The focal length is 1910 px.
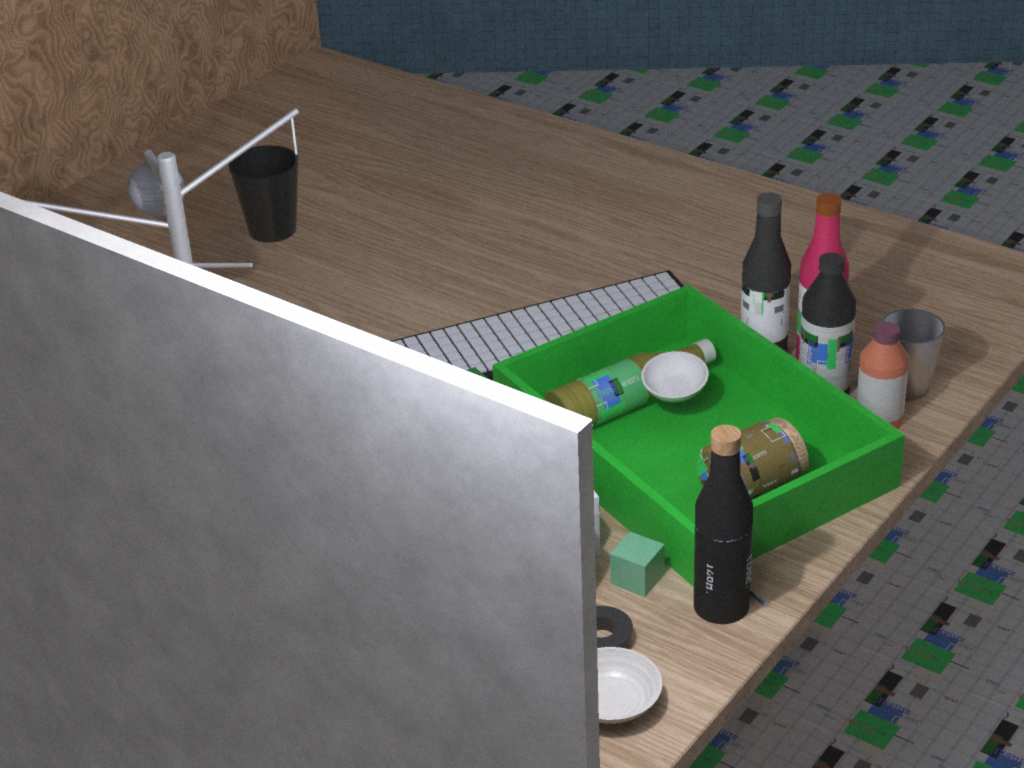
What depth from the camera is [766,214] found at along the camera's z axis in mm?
2302

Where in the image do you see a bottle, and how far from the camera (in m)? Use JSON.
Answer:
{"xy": [884, 374], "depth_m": 2.246}

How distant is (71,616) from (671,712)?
68.2 centimetres

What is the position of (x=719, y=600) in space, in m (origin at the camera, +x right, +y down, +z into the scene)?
(0.219, 0.228, 2.014)

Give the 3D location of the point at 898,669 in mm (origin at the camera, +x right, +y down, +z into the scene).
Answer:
(586, 433, 2897)

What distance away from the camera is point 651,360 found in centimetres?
232.0

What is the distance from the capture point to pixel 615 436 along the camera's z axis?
90.85 inches

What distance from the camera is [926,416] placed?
91.30 inches

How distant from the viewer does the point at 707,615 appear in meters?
2.033

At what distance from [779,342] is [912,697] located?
2.415ft

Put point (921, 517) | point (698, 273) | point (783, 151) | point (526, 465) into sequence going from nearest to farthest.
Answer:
point (526, 465)
point (698, 273)
point (921, 517)
point (783, 151)

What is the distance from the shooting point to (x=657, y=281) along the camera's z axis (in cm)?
256.3

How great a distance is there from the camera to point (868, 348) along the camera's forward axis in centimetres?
225.7

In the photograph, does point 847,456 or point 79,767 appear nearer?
point 847,456

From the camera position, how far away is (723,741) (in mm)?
2791

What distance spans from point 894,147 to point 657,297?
1971 mm

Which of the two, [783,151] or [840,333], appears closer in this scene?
[840,333]

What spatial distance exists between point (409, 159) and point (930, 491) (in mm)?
1067
